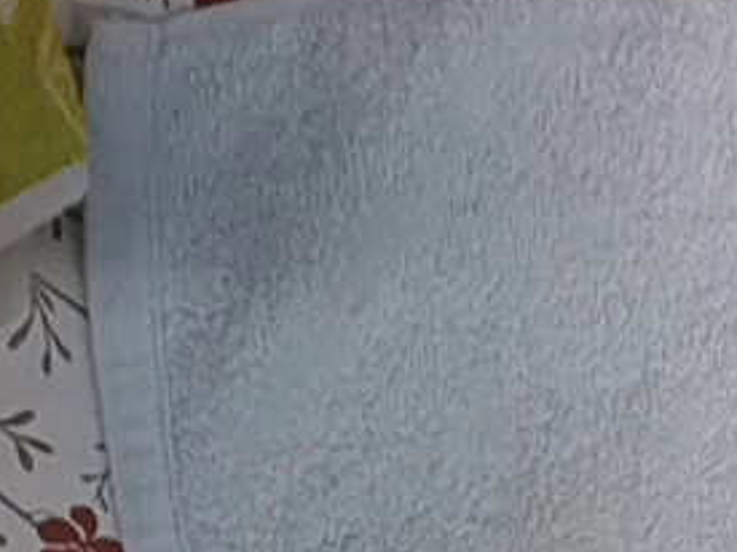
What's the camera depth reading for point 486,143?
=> Roughly 202 mm
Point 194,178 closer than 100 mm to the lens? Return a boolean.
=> False
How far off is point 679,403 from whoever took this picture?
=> Roughly 210 mm
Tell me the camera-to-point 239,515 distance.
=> Roughly 193 mm
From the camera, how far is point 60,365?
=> Roughly 186 mm
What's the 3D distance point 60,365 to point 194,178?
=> Roughly 49 mm
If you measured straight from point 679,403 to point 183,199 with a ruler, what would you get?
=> Roughly 125 mm
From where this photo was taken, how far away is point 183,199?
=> Roughly 191 mm
